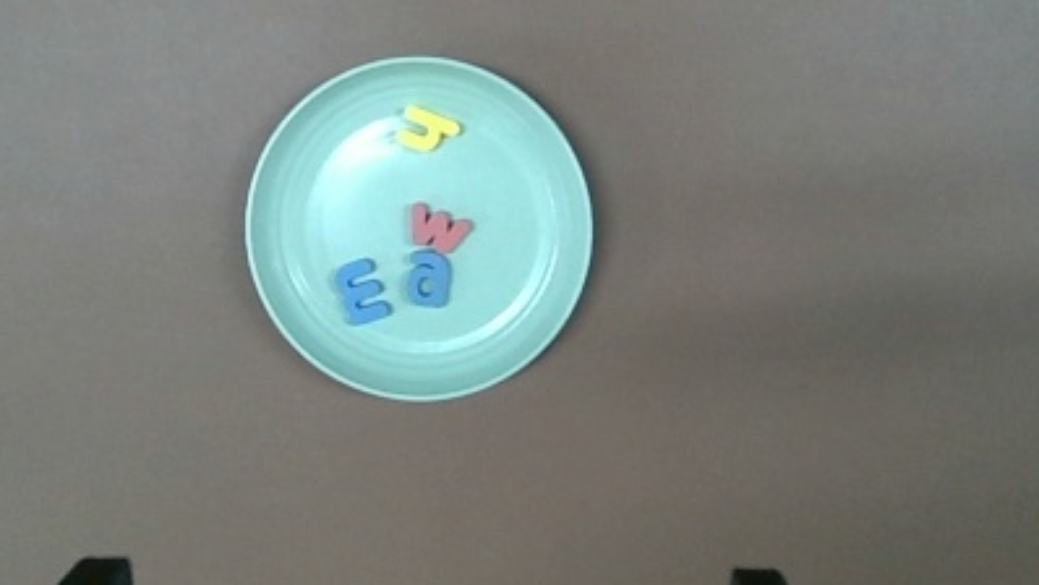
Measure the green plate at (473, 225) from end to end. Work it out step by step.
True size ~ 19.9 cm
Opposite edges: (246, 229), (591, 229)
Size in the image = 591 - 246 = 345 px
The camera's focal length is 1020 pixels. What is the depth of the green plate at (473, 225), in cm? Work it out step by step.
Depth = focal length * true size / size in the image = 1020 * 19.9 / 345 = 58.8 cm
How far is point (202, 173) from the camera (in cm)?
60.3
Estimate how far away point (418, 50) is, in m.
0.596
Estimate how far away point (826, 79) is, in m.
0.599
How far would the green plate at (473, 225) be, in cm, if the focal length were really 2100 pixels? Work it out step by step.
Depth = focal length * true size / size in the image = 2100 * 19.9 / 345 = 121.1 cm
